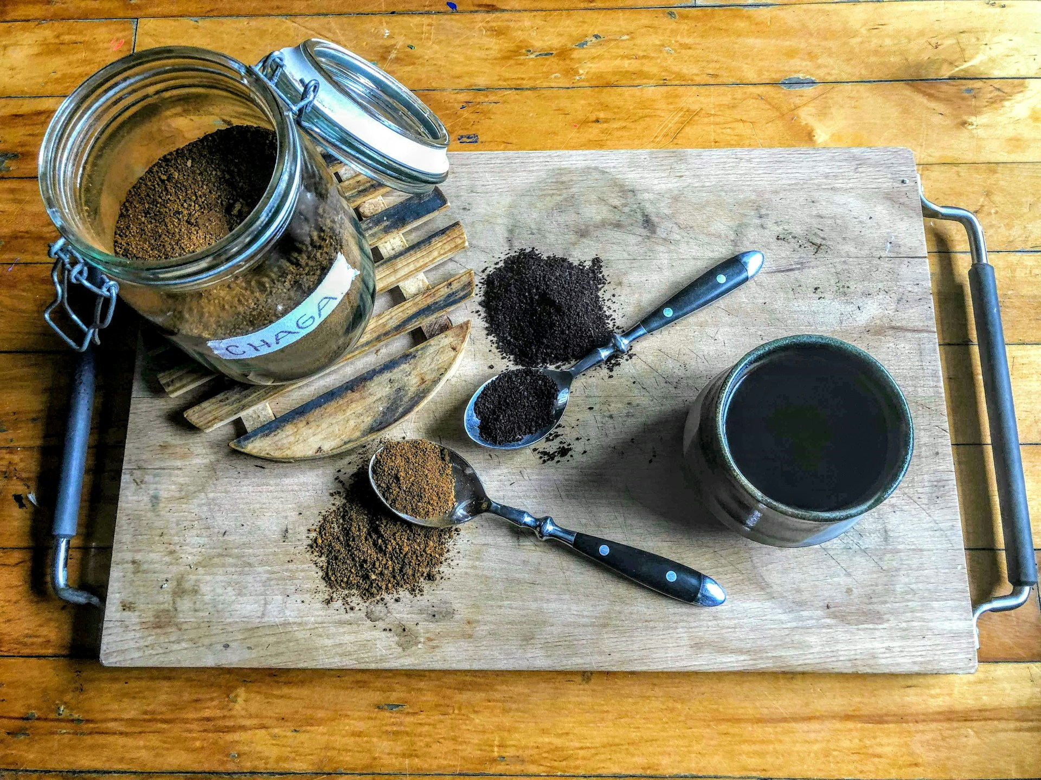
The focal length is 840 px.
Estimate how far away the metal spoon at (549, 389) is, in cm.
39.0
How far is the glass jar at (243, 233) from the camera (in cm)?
32.4
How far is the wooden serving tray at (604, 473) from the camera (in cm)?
37.9
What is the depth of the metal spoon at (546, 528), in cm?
36.6
